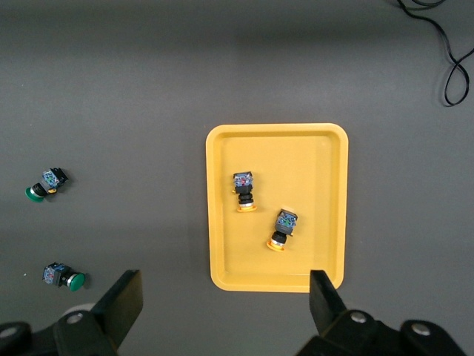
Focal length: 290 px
> I'm wondering whether the yellow tray at pixel [297, 161] is less wide than 50 cm. Yes or no?
yes
